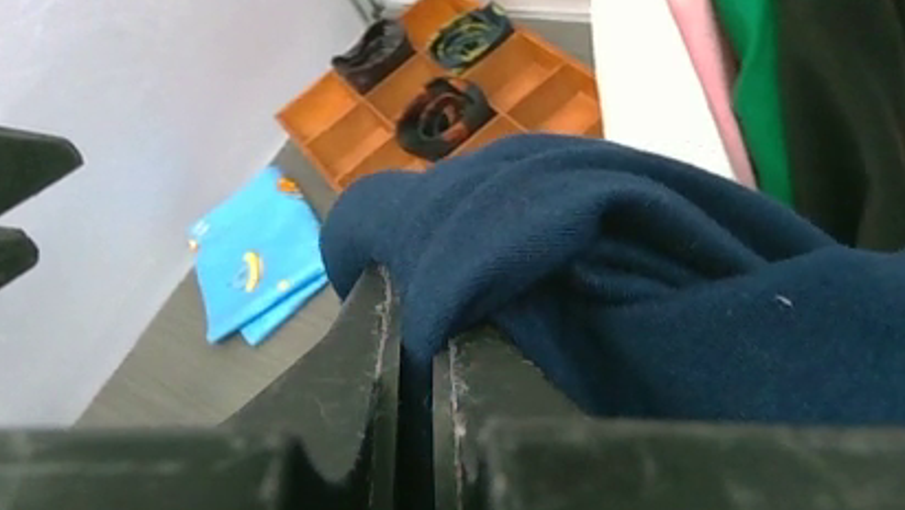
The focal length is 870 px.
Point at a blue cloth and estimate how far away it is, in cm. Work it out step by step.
Location: (255, 256)
Edges: (205, 299), (312, 215)
Apparent size = √((312 - 205)² + (299 - 215)²) = 136 px
Actual size ≈ 14.6 cm
Depth = focal length × actual size / apparent size = 870 × 14.6 / 136 = 93.4 cm
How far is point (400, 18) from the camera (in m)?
0.996
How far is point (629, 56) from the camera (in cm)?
32.4
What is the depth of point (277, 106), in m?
1.110
